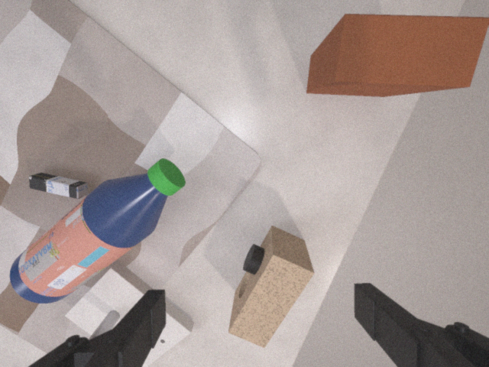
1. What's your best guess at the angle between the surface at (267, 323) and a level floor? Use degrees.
around 0 deg
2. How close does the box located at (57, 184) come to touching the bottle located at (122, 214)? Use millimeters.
around 11 millimetres
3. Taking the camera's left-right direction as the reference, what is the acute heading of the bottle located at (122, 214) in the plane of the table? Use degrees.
around 38 deg
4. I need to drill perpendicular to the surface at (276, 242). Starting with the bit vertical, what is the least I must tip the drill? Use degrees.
around 90 deg
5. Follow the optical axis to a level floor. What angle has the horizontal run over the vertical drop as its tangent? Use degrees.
around 18 deg
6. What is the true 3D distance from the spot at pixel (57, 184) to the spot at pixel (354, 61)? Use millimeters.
around 271 millimetres
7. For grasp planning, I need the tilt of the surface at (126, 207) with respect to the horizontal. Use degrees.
around 27 deg
